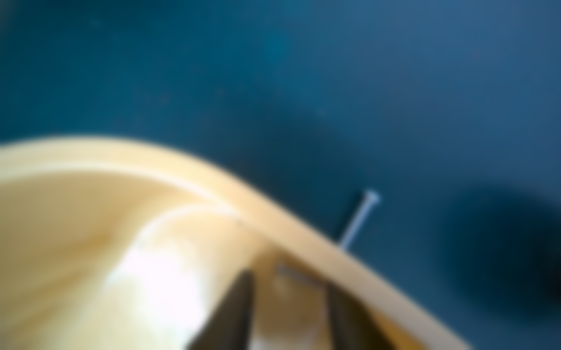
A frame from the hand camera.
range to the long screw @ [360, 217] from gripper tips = 5.3 cm
